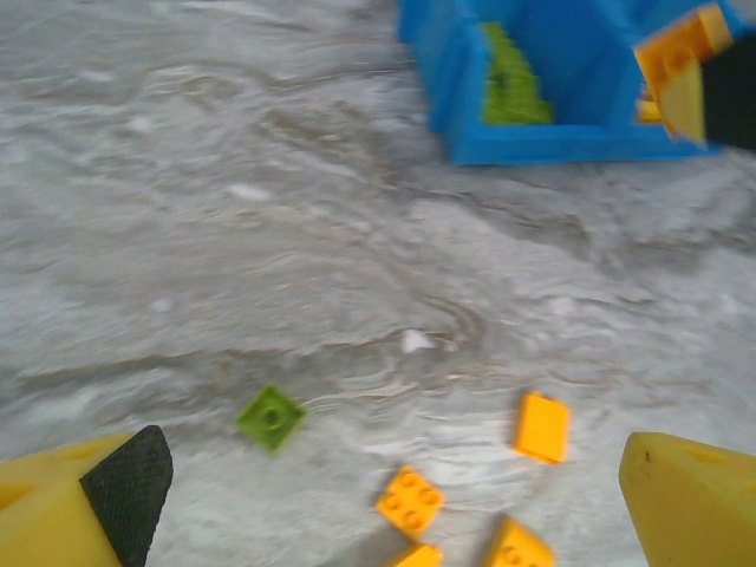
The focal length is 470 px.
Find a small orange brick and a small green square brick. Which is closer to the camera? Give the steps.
Small orange brick: at (545, 418), depth ≈ 31.6 cm
Small green square brick: at (274, 416), depth ≈ 27.9 cm
Comparison: 27.9 < 31.6
Closer: small green square brick
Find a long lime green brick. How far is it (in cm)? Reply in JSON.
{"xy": [513, 100], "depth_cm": 44.3}
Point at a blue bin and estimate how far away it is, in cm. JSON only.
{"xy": [575, 41], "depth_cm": 43.6}
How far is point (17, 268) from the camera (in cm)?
30.9
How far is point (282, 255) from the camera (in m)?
0.353
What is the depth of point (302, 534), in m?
0.269
